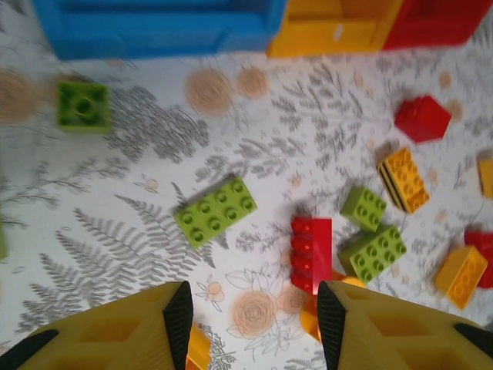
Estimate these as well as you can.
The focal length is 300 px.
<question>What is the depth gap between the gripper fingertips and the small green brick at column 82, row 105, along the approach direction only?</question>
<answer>About 14.0 cm.</answer>
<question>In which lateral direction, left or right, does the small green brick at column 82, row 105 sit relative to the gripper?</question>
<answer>Left.</answer>
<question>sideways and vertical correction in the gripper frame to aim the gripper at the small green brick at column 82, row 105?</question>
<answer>11.8 cm left, then 3.2 cm up.</answer>
